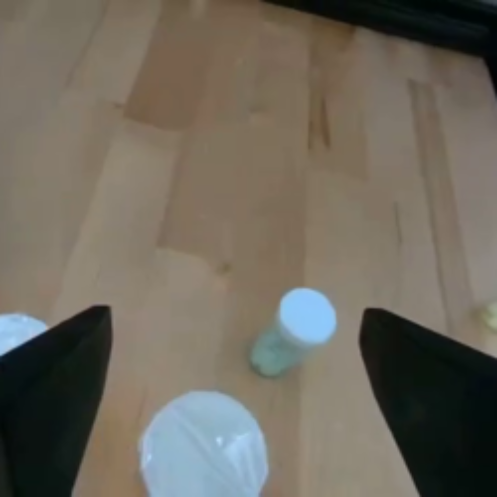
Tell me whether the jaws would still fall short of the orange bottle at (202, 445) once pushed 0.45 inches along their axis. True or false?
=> True
